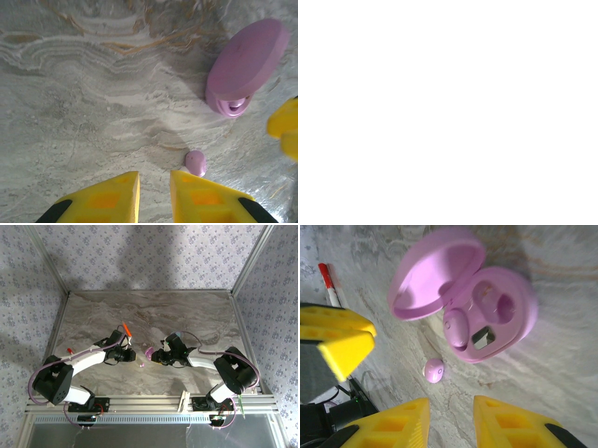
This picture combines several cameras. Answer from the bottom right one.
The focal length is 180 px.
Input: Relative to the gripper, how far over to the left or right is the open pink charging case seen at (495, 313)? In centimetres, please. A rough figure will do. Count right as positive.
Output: 2
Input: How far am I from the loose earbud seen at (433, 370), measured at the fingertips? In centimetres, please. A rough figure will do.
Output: 6
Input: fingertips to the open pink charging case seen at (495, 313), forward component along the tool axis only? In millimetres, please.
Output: 13
